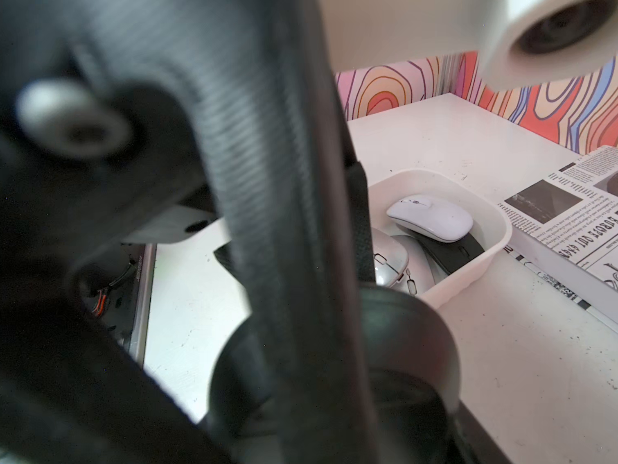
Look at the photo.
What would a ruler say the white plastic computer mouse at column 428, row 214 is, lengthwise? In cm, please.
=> Around 10 centimetres long.
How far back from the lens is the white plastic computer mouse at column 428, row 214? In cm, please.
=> It's 35 centimetres away.
